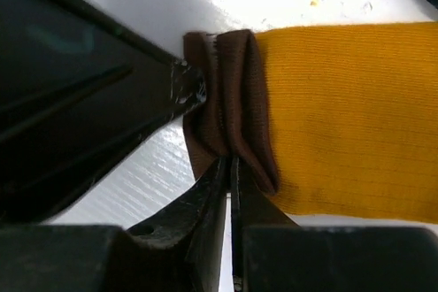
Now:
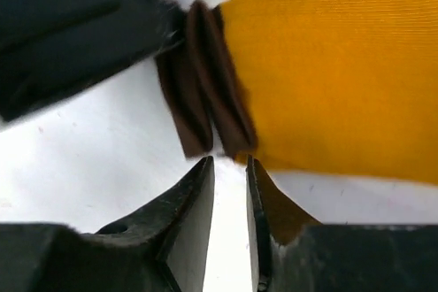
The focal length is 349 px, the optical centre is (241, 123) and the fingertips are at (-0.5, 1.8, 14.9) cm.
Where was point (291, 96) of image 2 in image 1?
[327, 138]
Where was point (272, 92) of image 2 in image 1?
[305, 132]
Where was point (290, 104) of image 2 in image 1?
[325, 146]
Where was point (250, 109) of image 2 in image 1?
[278, 148]
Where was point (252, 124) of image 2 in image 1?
[278, 164]
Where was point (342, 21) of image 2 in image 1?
[385, 66]
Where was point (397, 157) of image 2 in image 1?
[430, 200]
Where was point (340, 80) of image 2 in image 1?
[379, 125]
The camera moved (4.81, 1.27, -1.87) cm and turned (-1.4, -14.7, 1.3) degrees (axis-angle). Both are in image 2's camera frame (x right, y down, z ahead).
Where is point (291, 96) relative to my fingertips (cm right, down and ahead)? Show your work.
Same point in image 1: (327, 138)
Lens distortion: small
Without the rotation = (327, 138) rotated by (1.4, 14.7, -1.3) degrees = (431, 127)
Shift in x = 431 - 291 = 140 px
Pixels from centre = 431 - 241 = 190 px
Depth = (focal length × move right - pixels from centre × move ahead) / shift = (349 × 4.81 - 190 × (-1.87)) / 140 = (1678.69 - (-355.3)) / 140 = 2033.99 / 140 = 14.5 cm
Right of the camera = (x - centre x) × depth / focal length = (291 - 241) × 14.5 / 349 = 2.1 cm
Down from the camera = (y - centre y) × depth / focal length = (96 - 123) × 14.5 / 349 = -1.1 cm
From the fingertips = (right, down, depth) - fingertips = (2.1, -1.1, 14.5) - (-0.5, 1.8, 14.9) = (2.6, -2.9, -0.4) cm
Would the fingertips close on that exact spot? no
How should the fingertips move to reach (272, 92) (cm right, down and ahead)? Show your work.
Same point in image 1: (305, 132)
Lens distortion: small
Without the rotation = (305, 132) rotated by (1.4, 14.7, -1.3) degrees = (404, 121)
Shift in x = 404 - 272 = 132 px
Pixels from centre = 404 - 241 = 163 px
Depth = (focal length × move right - pixels from centre × move ahead) / shift = (349 × 4.81 - 163 × (-1.87)) / 132 = (1678.69 - (-304.81)) / 132 = 1983.5 / 132 = 15.0 cm
Right of the camera = (x - centre x) × depth / focal length = (272 - 241) × 15.0 / 349 = 1.3 cm
Down from the camera = (y - centre y) × depth / focal length = (92 - 123) × 15.0 / 349 = -1.3 cm
From the fingertips = (right, down, depth) - fingertips = (1.3, -1.3, 15.0) - (-0.5, 1.8, 14.9) = (1.8, -3.1, 0.1) cm
Would the fingertips close on that exact spot? no
